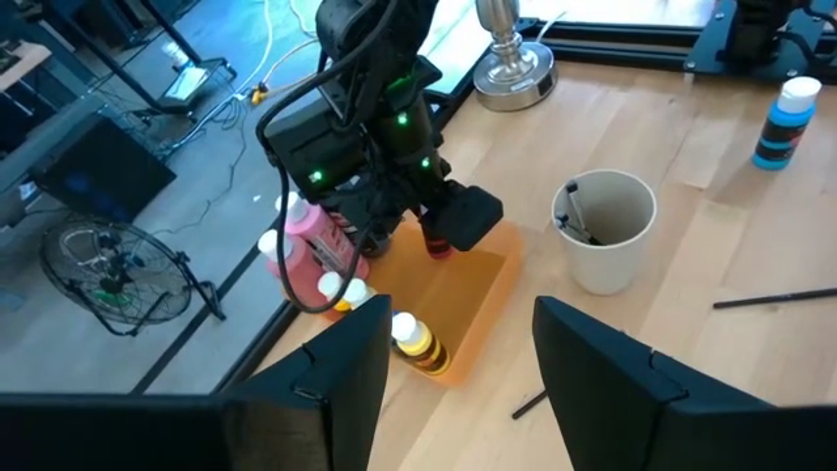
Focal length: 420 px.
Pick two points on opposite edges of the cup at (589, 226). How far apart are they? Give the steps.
Physical size ≈ 7.9 cm
Edge pixels: (551, 214), (643, 244)
Size in the image = √((643 − 551)² + (244 − 214)²) = 97 px
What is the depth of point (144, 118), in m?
3.15
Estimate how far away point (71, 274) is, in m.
1.69
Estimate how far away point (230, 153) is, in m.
2.60
